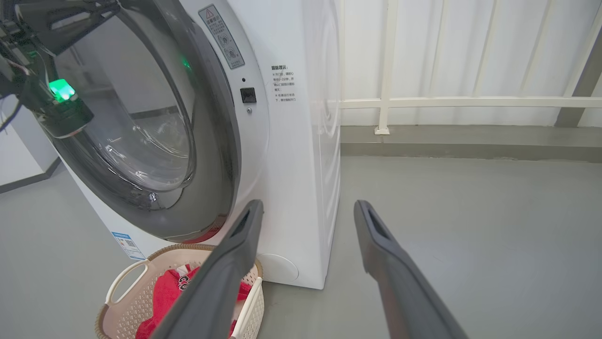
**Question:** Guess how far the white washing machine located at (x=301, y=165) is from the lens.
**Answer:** 37.8cm

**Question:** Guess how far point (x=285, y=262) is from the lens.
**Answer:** 52.4cm

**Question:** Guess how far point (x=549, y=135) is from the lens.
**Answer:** 105.6cm

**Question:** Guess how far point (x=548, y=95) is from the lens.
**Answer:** 103.8cm

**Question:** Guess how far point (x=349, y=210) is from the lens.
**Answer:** 84.4cm

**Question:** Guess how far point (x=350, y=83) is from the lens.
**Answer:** 120.4cm

